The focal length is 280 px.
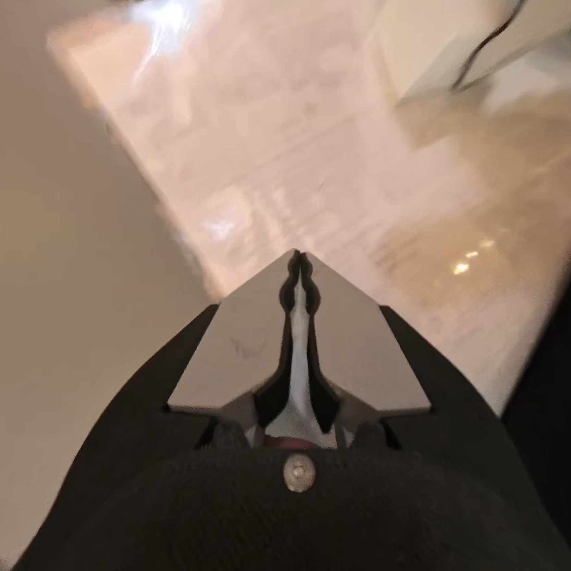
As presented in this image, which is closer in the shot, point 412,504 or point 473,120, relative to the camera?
point 412,504

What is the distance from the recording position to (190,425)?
0.207ft

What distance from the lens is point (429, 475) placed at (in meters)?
0.049

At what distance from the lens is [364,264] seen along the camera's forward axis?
0.558 ft

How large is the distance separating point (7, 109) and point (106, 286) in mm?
98

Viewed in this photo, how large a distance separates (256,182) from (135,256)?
3.13 inches

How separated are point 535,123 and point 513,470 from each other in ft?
0.841

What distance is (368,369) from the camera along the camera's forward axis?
7.3 cm

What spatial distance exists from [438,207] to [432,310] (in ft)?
0.230

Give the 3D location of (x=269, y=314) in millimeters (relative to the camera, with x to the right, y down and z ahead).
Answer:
(-5, 10, 92)

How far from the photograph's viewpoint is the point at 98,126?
15.0 centimetres

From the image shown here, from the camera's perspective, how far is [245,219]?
0.536 ft

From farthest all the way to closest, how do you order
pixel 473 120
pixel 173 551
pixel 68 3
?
pixel 473 120
pixel 68 3
pixel 173 551

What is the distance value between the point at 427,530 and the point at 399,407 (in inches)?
0.93

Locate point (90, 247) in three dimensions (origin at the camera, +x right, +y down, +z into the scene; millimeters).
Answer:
(-101, -20, 151)

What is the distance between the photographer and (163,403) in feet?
0.222

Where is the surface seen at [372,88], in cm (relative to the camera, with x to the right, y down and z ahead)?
(5.8, -13.0, 17.6)

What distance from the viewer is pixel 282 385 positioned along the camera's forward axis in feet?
0.241

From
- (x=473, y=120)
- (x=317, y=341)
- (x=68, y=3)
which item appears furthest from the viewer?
(x=473, y=120)

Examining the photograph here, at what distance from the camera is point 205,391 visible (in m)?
0.070

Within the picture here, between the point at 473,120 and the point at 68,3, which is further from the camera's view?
the point at 473,120

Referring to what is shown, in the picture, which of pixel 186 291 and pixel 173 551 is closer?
pixel 173 551
